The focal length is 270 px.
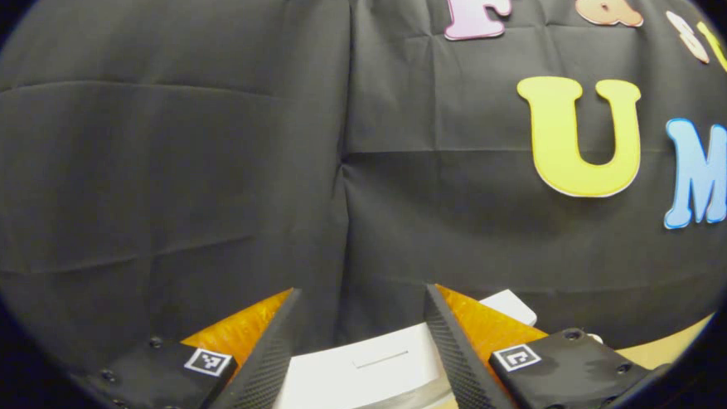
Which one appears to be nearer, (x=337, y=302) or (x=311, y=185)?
(x=311, y=185)

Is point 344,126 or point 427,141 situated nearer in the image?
point 427,141

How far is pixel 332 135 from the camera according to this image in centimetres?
82.1

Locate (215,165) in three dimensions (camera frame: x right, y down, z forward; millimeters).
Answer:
(-349, -96, 550)

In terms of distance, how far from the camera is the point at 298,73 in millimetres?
690

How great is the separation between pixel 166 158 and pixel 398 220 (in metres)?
0.642

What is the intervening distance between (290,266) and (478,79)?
2.682ft

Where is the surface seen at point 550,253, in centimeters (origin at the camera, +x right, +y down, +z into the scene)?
(46.8, 15.5, 53.9)

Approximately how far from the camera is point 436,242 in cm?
71.5

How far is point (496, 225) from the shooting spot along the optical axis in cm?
61.7

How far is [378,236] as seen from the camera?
2.691 feet

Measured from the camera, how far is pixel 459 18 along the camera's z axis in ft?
2.009

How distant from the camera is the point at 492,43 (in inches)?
22.40

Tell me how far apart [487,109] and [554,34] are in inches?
14.44

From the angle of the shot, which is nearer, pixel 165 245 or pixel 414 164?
pixel 165 245

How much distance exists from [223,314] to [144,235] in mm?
315

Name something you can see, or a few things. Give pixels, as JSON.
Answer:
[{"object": "rice cooker", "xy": [362, 381]}]

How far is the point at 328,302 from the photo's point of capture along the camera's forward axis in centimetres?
86.8
